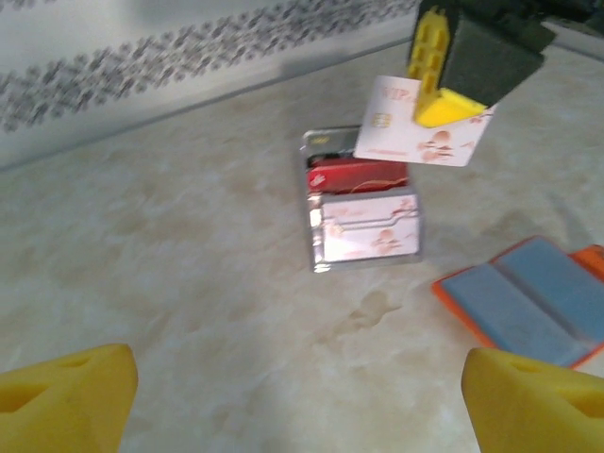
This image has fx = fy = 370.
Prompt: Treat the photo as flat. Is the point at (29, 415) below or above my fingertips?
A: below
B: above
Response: A

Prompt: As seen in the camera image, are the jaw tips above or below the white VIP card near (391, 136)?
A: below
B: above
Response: A

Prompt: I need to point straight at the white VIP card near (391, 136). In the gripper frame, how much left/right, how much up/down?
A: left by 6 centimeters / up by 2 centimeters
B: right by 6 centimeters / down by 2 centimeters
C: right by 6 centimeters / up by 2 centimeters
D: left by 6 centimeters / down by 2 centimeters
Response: C

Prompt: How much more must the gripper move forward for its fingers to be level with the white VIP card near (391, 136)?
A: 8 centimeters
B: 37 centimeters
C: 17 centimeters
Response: C

